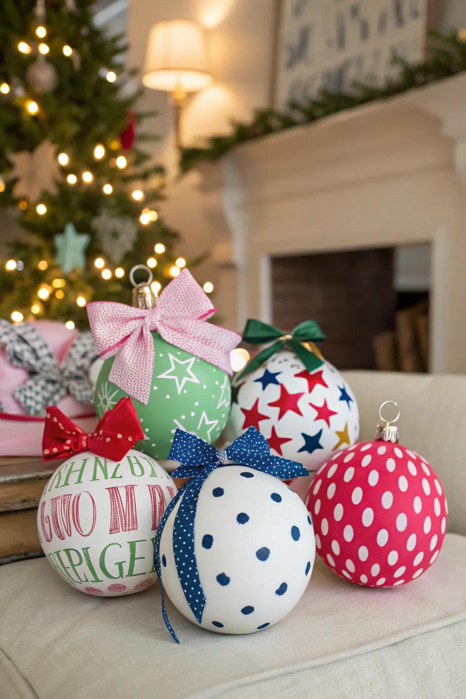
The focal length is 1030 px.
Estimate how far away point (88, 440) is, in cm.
71.1
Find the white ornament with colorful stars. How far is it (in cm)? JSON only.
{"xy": [296, 409], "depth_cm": 79.6}
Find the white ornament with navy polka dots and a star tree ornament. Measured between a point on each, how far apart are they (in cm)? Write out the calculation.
White ornament with navy polka dots: at (244, 551), depth ~ 62.8 cm
Star tree ornament: at (164, 361), depth ~ 75.2 cm
Difference in the image plane ~ 12.7 cm
Depth difference = 75.2 - 62.8 = 12.4 cm
Straight-line distance = sqrt(difference in the image plane**2 + depth difference**2) = sqrt(12.7**2 + 12.4**2) = 17.7 cm
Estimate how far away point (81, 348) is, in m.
0.939
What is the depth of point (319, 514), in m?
0.724
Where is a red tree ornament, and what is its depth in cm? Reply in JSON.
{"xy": [378, 512], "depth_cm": 69.6}
